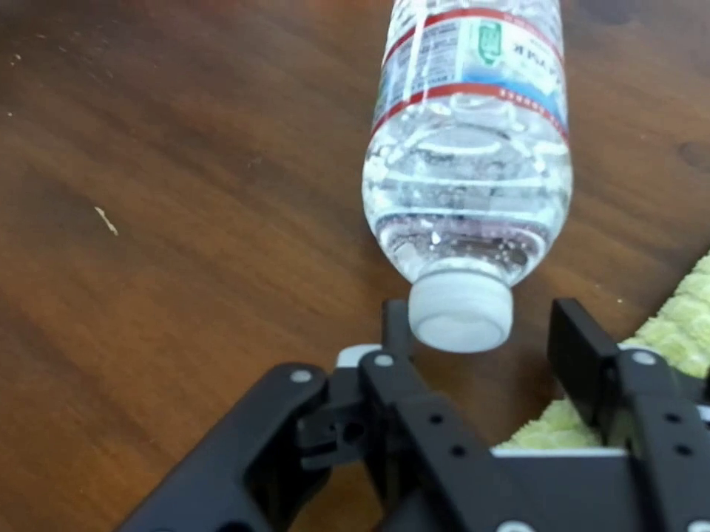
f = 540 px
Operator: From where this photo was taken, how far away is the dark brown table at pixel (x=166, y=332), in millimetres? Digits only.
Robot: 179
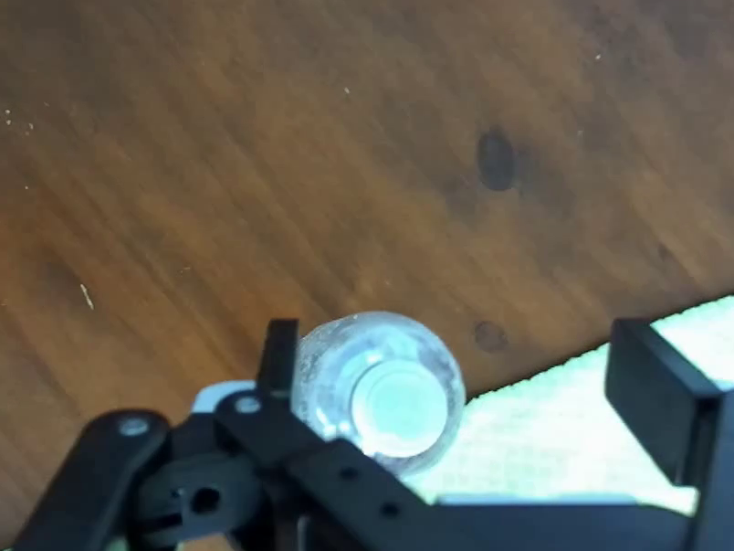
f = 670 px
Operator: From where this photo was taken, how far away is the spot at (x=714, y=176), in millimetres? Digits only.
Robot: 461
